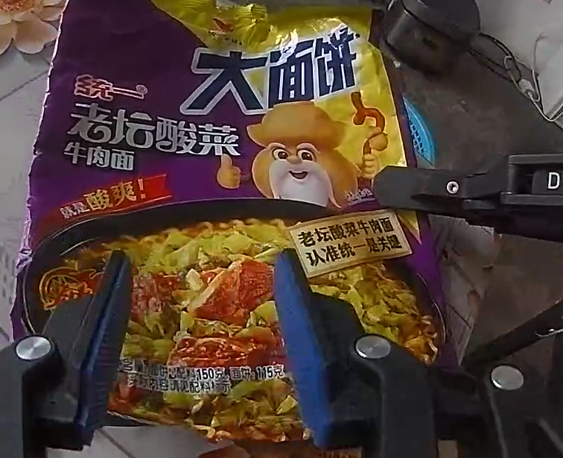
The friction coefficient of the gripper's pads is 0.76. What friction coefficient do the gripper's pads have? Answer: 0.76
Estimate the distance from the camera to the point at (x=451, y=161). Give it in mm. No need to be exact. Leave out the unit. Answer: 1026
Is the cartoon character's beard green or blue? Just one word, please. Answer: White
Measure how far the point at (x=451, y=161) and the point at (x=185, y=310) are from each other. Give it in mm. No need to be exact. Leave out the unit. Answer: 992
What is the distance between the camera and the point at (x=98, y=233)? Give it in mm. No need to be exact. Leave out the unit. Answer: 154
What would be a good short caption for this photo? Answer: Gripper over an instant noodle packet
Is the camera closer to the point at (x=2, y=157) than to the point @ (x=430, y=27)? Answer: Yes.
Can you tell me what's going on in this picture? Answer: A black gripper with blue pads is positioned over a purple and yellow packet of instant noodles with Chinese writing and a bearded cartoon character on it.
